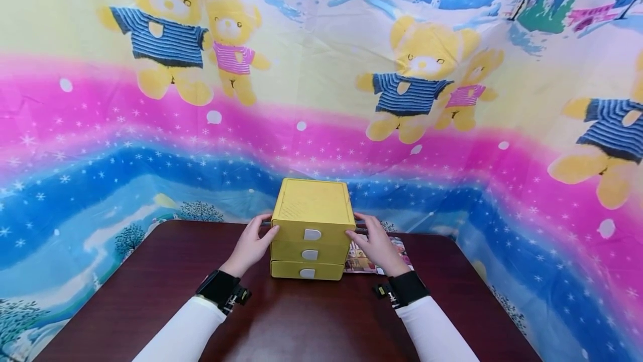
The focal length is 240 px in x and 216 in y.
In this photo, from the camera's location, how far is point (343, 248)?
571 millimetres

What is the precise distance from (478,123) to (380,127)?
0.971 ft

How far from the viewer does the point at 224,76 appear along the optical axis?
56.4 centimetres

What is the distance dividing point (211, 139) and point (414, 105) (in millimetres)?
552

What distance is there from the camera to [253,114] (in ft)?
1.938

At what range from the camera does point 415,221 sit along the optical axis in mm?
842

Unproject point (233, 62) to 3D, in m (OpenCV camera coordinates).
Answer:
(-0.193, -0.290, 0.523)

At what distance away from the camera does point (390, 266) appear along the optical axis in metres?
0.477

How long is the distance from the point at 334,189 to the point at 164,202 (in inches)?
21.92

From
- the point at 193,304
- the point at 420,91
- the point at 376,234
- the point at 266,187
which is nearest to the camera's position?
the point at 193,304

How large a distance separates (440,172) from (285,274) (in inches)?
22.74

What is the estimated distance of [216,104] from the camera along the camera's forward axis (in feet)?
2.064

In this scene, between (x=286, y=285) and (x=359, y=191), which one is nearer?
(x=286, y=285)

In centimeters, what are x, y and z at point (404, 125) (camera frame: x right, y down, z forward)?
(22.6, -16.9, 64.5)

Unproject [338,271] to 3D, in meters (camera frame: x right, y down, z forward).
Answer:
(0.045, 0.261, 0.613)

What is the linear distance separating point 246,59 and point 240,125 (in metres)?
0.185

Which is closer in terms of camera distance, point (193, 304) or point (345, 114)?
point (193, 304)

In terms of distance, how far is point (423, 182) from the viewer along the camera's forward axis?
78.0 cm

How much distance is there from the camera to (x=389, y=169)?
2.475 feet

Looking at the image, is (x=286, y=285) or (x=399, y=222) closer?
(x=286, y=285)

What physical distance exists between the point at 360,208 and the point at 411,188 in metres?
0.185

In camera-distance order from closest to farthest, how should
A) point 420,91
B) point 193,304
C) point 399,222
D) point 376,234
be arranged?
point 193,304, point 376,234, point 420,91, point 399,222

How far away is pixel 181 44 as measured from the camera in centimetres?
55.7
